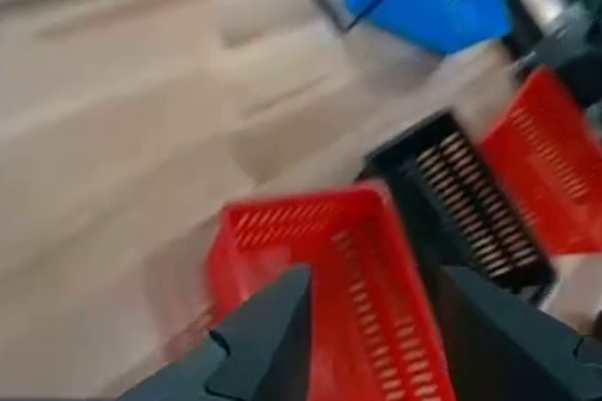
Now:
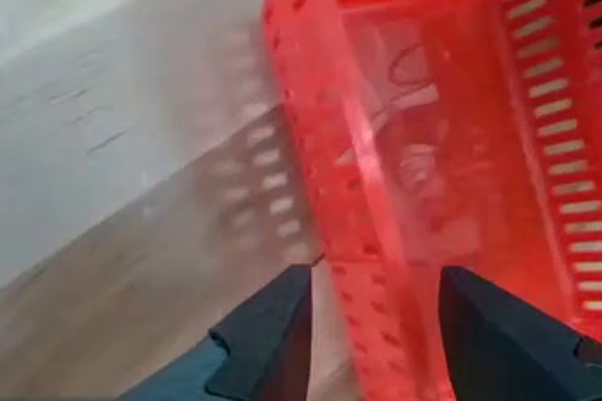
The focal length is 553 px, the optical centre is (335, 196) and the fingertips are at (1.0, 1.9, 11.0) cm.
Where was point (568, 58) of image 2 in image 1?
[364, 270]
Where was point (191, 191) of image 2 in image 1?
[167, 353]
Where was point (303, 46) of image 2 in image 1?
[225, 274]
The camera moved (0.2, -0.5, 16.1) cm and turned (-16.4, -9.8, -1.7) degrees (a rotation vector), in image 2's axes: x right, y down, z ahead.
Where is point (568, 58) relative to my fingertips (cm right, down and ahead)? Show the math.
In image 1: (364, 270)
Lens distortion: small
With the camera's turn undone = (364, 270) rotated by (16.4, 9.8, 1.7) degrees = (462, 112)
Parallax in x = 462 - 568 = -106 px
Pixels from centre = 462 - 335 = 127 px
Depth = (focal length * move right - pixels from centre * move ahead) / parallax = (553 * 0.2 - 127 * 16.1) / (-106) = (110.6 - 2044.7) / (-106) = -1934.1 / (-106) = 18.2 cm
Right of the camera = (x - centre x) * depth / focal length = (568 - 335) * 18.2 / 553 = 7.7 cm
Down from the camera = (y - centre y) * depth / focal length = (58 - 196) * 18.2 / 553 = -4.5 cm
From the fingertips = (right, down, depth) - fingertips = (7.7, -4.5, 18.2) - (1.0, 1.9, 11.0) = (6.7, -6.4, 7.2) cm
Between the fingers? no
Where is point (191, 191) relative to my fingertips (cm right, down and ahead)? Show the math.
In image 1: (167, 353)
Lens distortion: small
With the camera's turn undone = (167, 353) rotated by (16.4, 9.8, 1.7) degrees = (269, 185)
Parallax in x = 269 - 191 = 78 px
Pixels from centre = 269 - 335 = -66 px
Depth = (focal length * move right - pixels from centre * move ahead) / parallax = (553 * 0.2 - (-66) * 16.1) / 78 = (110.6 - (-1062.6)) / 78 = 1173.2 / 78 = 15.0 cm
Right of the camera = (x - centre x) * depth / focal length = (191 - 335) * 15.0 / 553 = -3.9 cm
Down from the camera = (y - centre y) * depth / focal length = (191 - 196) * 15.0 / 553 = -0.1 cm
From the fingertips = (right, down, depth) - fingertips = (-3.9, -0.1, 15.0) - (1.0, 1.9, 11.0) = (-4.9, -2.0, 4.0) cm
Between the fingers? no
